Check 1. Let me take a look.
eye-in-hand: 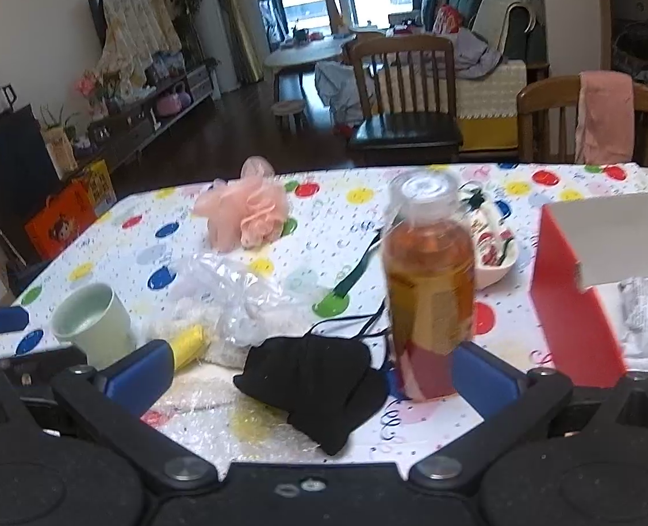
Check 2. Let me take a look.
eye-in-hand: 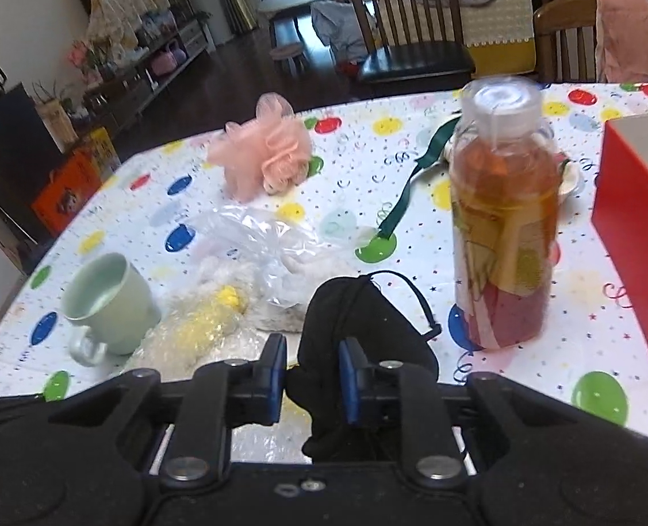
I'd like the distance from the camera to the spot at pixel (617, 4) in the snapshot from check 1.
The camera is 3.00 meters from the spot at pixel (617, 4) in the snapshot from check 1.
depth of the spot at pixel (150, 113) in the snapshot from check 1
3.35 meters, roughly.
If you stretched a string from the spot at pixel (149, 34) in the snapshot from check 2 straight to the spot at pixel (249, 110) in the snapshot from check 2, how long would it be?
Around 1.68 meters, point to point.
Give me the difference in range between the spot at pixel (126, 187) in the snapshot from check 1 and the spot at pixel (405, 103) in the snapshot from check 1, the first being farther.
by 1.04 meters
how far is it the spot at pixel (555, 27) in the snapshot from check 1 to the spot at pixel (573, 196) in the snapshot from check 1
Somewhere around 1.66 meters.
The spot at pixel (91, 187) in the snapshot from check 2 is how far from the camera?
Roughly 2.34 meters from the viewpoint.
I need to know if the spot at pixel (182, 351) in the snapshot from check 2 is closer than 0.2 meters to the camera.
no
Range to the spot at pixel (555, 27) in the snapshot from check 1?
Somewhere near 1.60 meters.
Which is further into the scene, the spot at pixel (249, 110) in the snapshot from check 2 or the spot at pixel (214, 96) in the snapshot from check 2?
The spot at pixel (214, 96) in the snapshot from check 2.
